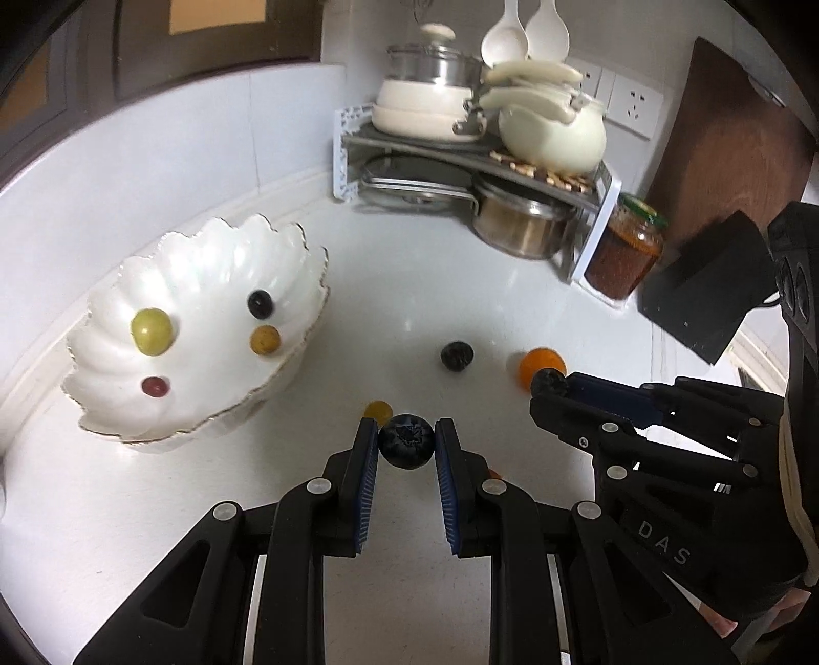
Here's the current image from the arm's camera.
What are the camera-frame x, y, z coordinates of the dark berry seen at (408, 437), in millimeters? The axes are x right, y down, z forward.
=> 1, 34, 116
